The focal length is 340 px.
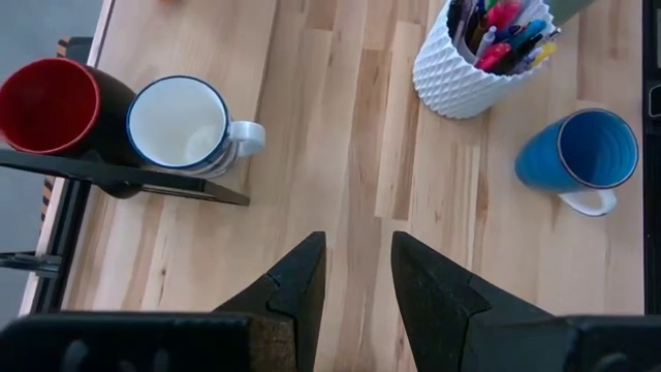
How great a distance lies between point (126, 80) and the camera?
39.5 centimetres

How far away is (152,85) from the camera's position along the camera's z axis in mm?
286

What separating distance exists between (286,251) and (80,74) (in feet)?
0.905

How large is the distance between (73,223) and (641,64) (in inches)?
31.51

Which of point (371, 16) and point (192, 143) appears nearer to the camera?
point (192, 143)

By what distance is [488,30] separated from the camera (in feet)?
1.084

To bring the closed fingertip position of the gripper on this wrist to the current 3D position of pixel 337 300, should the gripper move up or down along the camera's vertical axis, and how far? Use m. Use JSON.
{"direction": "down", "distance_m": 0.118}

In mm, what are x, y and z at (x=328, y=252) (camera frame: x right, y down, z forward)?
(-5, 80, 422)

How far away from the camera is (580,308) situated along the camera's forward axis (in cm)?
42.3

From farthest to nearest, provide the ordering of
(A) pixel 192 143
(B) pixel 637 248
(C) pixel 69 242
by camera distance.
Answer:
(B) pixel 637 248
(C) pixel 69 242
(A) pixel 192 143

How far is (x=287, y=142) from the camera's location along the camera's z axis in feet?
1.447

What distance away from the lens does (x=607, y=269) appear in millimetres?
432

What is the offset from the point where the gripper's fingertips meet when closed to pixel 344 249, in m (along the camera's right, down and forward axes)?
(0.005, 0.057, 0.313)

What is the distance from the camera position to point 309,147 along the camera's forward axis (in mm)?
441

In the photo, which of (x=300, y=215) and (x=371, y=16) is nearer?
(x=300, y=215)

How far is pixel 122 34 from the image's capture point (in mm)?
404

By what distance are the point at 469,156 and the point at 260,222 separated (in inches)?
11.38

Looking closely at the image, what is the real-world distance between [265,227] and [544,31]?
368 millimetres

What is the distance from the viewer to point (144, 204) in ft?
1.375

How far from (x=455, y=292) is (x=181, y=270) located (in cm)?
41.1

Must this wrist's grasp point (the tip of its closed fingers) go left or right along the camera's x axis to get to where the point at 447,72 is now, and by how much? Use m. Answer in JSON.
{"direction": "right", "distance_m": 0.115}

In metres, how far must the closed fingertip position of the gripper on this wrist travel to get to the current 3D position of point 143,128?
0.258

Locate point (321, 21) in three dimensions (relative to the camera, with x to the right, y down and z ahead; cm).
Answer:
(-1.6, -23.7, 47.0)

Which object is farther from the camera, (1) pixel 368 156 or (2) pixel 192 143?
(1) pixel 368 156

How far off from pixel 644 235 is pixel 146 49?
0.685 metres

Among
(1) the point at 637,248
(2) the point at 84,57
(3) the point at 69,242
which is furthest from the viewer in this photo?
(2) the point at 84,57

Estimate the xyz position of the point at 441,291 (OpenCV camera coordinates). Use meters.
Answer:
(0.022, 0.021, 0.069)
